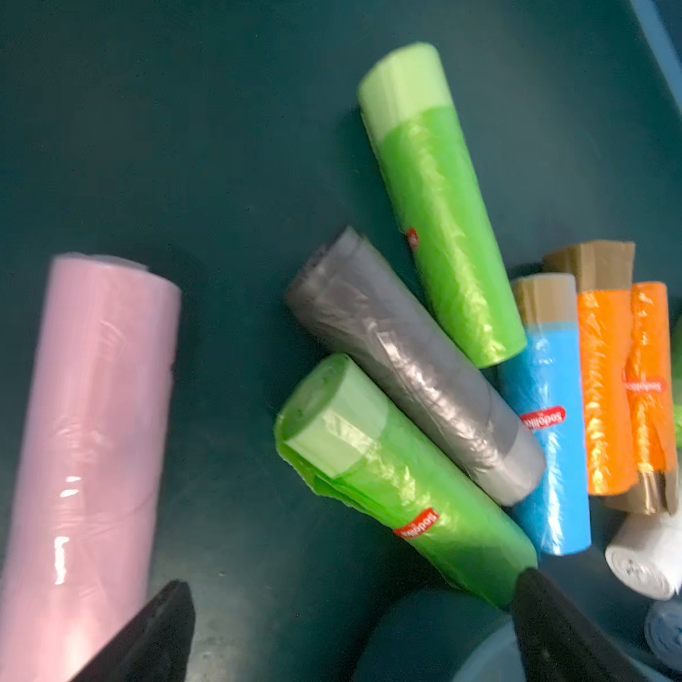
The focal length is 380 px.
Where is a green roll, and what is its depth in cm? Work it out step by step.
Pixel: (409, 117)
Opposite edges: (398, 221), (481, 195)
Size in the image = sqrt((481 - 398)^2 + (221 - 195)^2) = 87 px
True size: about 4.0 cm
Distance = focal length * true size / size in the image = 380 * 4.0 / 87 = 17.5 cm
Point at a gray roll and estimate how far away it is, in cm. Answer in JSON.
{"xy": [348, 298], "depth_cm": 15.2}
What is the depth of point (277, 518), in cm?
17.8
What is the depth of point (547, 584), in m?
0.086
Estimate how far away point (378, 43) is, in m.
0.210
